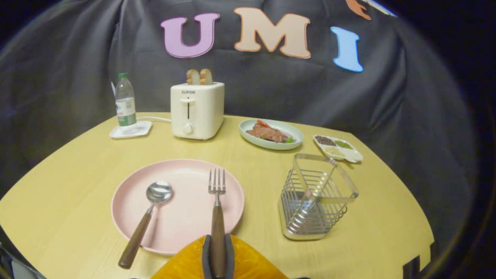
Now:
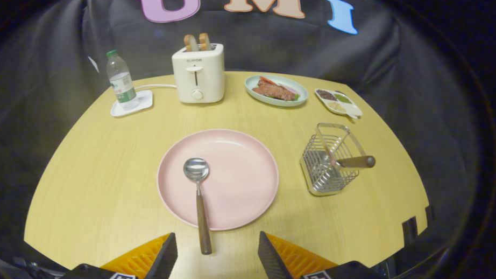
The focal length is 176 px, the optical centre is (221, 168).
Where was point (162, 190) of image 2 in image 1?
[116, 204]
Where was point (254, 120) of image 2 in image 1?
[239, 158]
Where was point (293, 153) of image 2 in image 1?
[273, 194]
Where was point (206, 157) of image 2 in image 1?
[174, 183]
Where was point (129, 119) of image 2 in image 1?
[123, 143]
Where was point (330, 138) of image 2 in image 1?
[313, 174]
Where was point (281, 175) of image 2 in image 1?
[252, 213]
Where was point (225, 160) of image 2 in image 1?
[192, 189]
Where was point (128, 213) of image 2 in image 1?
[82, 218]
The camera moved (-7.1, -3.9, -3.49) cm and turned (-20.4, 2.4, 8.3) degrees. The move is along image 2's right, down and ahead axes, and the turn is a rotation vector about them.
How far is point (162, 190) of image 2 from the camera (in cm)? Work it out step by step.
Same point in image 1: (116, 204)
Lens distortion: too large to triangulate
Depth by eye: about 26.9 cm
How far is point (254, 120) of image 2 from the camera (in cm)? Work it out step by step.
Same point in image 1: (239, 158)
Lens distortion: too large to triangulate
Depth by eye: about 41.8 cm
